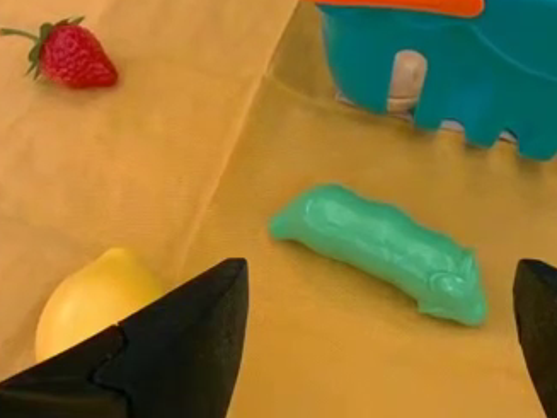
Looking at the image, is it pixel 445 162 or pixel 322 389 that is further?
pixel 445 162

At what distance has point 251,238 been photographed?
0.781 ft

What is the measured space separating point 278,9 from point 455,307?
19.6 centimetres

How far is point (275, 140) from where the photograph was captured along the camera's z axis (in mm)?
263

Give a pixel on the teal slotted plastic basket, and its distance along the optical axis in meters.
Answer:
(551, 63), 0.185 meters

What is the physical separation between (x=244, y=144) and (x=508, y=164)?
0.125 meters

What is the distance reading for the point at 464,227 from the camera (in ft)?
0.770

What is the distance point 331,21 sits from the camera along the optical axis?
0.711ft

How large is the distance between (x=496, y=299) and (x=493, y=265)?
1.5cm

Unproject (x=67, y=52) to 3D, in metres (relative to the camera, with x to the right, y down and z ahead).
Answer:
(-0.100, -0.075, 0.271)

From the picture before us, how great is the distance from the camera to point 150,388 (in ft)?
0.213

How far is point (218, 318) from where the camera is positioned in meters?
0.087

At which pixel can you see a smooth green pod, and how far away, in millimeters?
(382, 251), 209 millimeters

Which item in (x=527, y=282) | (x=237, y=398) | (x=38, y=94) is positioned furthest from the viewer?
(x=38, y=94)

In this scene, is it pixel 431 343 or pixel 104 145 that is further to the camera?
pixel 104 145

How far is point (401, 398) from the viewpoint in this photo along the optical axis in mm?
203

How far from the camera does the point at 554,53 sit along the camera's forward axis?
181 millimetres

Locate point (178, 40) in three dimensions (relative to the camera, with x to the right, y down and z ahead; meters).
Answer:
(-0.054, -0.092, 0.304)

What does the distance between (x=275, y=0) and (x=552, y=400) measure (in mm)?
275
